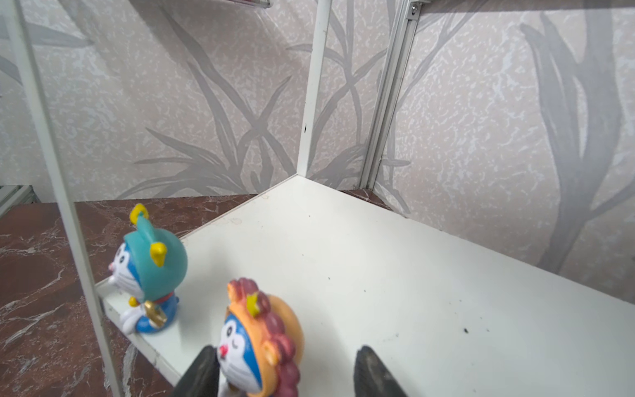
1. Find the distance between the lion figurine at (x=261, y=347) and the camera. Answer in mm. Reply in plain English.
The distance from the camera to the lion figurine at (x=261, y=347) is 77 mm.
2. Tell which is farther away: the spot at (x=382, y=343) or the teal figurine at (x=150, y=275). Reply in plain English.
From the camera's viewpoint, the farther of the spot at (x=382, y=343) and the teal figurine at (x=150, y=275) is the spot at (x=382, y=343).
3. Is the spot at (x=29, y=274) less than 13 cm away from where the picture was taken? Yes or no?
No.
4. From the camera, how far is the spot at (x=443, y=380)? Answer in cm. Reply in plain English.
From the viewpoint of this photo, the spot at (x=443, y=380) is 12.8 cm away.
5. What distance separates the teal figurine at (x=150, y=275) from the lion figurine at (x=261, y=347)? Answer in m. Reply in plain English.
Taking depth into account, the teal figurine at (x=150, y=275) and the lion figurine at (x=261, y=347) are 0.054 m apart.
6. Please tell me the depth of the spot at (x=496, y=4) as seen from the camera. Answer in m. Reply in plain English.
The distance from the camera to the spot at (x=496, y=4) is 0.463 m.
